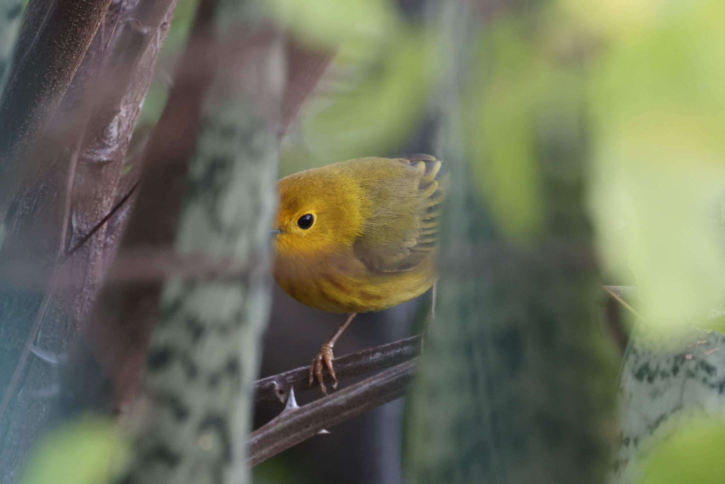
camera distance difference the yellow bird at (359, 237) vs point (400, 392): 5.8 cm
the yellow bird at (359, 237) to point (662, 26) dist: 13.3 cm
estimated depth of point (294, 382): 21.5 cm
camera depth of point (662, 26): 15.1 cm
